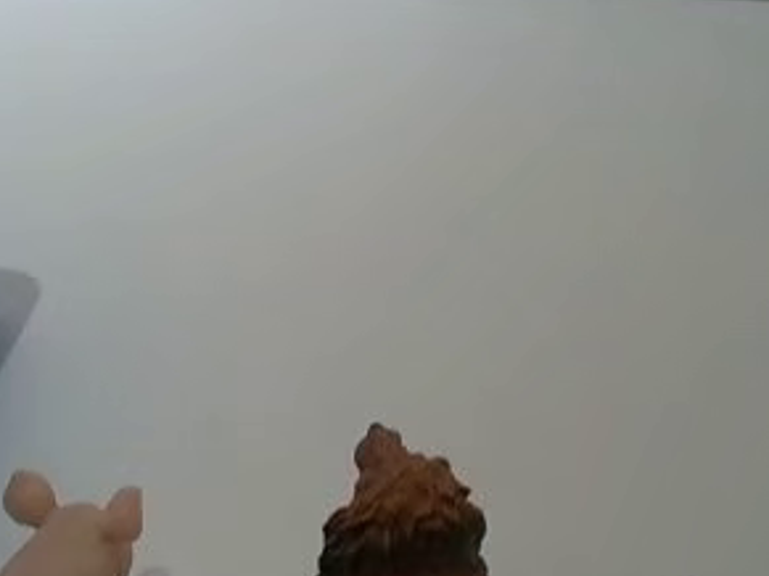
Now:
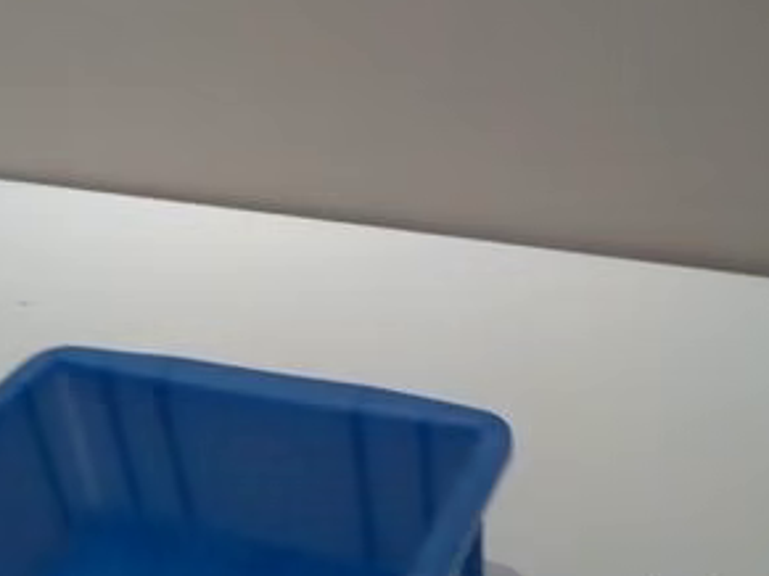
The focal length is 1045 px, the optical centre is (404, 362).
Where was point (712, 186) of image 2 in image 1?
out of view
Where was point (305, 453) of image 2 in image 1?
out of view
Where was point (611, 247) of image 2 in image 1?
out of view
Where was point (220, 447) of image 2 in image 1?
out of view
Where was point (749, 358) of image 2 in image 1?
[296, 53]
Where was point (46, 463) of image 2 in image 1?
out of view
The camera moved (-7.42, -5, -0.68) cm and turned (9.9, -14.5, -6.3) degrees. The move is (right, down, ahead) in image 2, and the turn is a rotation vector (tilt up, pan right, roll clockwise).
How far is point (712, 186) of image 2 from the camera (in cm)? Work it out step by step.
In image 1: out of view, so can't triangulate
Estimated depth ≈ 51.8 cm
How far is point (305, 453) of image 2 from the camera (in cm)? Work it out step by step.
In image 1: out of view, so can't triangulate
Estimated depth ≈ 35.0 cm
